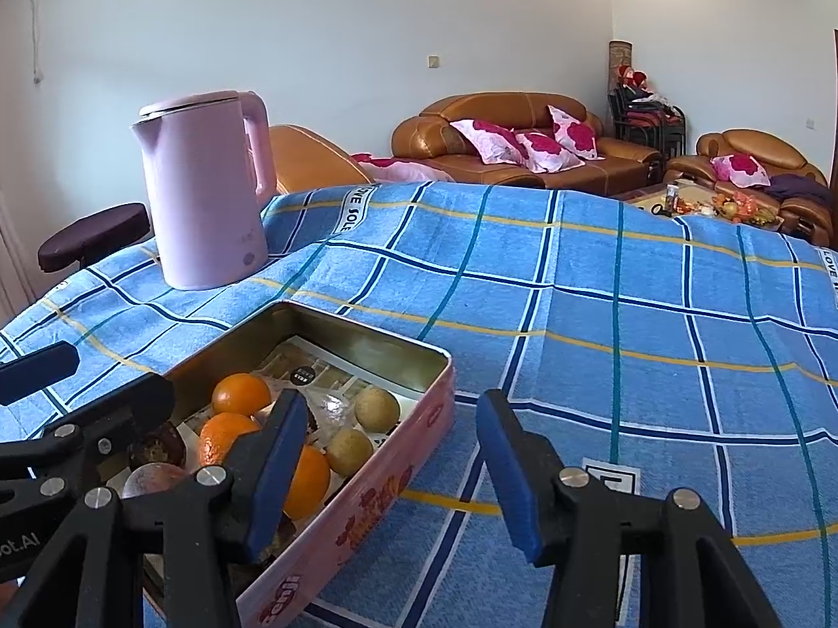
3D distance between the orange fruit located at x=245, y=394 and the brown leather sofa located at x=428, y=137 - 232.6 centimeters
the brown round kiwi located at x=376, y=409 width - 2.6 centimeters
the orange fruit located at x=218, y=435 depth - 18.4 centimeters
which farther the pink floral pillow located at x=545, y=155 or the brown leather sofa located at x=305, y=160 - the pink floral pillow
